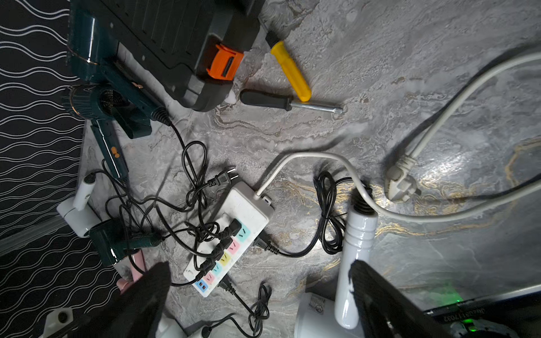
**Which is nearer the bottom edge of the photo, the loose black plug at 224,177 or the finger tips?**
The finger tips.

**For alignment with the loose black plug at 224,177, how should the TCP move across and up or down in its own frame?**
Left: 0.066 meters / down: 0.072 meters.

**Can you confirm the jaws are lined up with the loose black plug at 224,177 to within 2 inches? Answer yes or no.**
No.

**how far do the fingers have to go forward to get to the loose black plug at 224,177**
0.215 meters.

